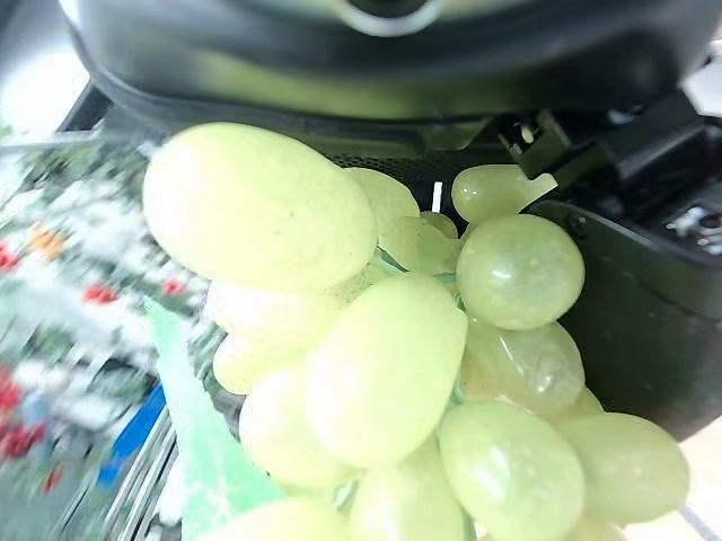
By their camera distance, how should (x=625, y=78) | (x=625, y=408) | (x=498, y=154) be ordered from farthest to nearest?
1. (x=498, y=154)
2. (x=625, y=408)
3. (x=625, y=78)

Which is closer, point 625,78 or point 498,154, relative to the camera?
point 625,78

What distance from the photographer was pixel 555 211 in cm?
6.1

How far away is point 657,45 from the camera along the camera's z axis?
0.042 metres

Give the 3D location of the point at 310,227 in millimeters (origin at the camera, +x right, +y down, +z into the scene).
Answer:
(-10, -8, 53)

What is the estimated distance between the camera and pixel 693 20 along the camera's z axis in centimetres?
4.0

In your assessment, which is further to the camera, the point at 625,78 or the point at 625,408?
the point at 625,408

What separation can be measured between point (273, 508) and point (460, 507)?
3.7cm

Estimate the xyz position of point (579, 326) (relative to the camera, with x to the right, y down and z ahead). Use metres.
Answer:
(0.040, 0.009, 0.068)

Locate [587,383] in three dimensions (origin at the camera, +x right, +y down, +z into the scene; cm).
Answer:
(4.4, 2.2, 7.3)

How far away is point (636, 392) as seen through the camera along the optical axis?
0.066 meters

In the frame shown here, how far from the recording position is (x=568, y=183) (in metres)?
0.060

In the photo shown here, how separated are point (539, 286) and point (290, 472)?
58 millimetres

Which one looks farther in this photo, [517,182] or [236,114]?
[517,182]

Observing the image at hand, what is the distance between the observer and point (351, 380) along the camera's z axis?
53 millimetres

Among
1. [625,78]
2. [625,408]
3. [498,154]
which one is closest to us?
[625,78]

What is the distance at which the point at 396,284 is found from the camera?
6.1 cm

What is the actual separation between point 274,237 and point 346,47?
0.027 m

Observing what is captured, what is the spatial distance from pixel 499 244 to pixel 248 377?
0.061m

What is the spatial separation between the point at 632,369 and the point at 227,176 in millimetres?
76

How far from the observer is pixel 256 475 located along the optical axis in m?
0.116

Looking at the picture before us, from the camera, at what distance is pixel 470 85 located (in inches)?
1.91

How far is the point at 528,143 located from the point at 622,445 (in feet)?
0.181
